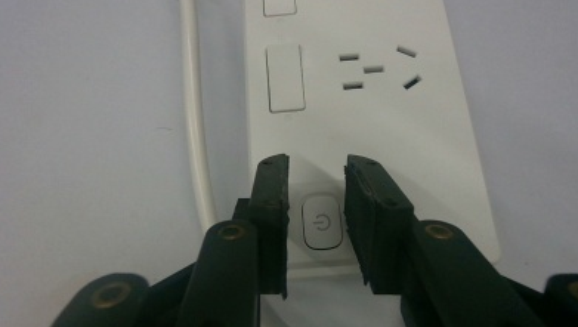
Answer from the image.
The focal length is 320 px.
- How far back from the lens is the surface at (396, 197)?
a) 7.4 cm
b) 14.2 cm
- a)
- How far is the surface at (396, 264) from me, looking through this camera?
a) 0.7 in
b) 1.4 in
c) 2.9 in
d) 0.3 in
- c)
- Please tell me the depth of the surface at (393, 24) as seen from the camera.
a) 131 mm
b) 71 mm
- a)
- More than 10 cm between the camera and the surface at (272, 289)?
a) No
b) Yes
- a)
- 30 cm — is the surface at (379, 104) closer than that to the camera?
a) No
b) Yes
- b)
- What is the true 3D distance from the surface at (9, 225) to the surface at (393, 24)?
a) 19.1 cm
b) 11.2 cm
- a)
